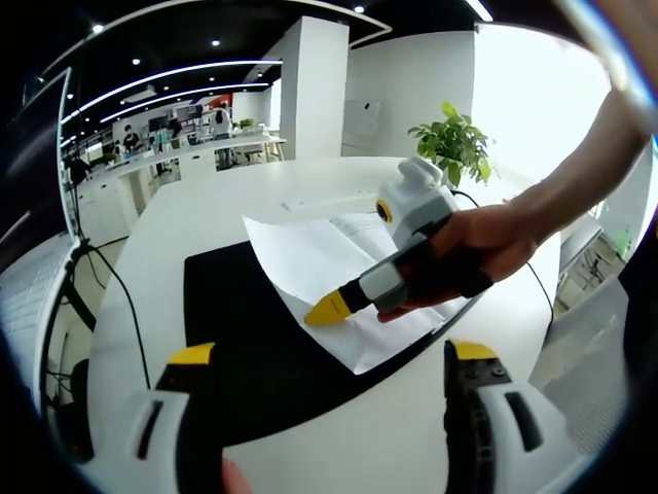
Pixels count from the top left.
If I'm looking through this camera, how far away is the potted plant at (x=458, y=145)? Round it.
Maybe 28 in.
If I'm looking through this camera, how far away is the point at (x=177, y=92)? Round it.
Maybe 156 in.
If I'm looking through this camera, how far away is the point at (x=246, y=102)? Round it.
Maybe 217 in.
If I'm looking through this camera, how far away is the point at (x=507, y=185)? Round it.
Maybe 49 in.
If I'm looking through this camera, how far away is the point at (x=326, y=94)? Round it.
Maybe 94 in.
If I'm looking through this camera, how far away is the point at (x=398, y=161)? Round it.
Maybe 50 in.
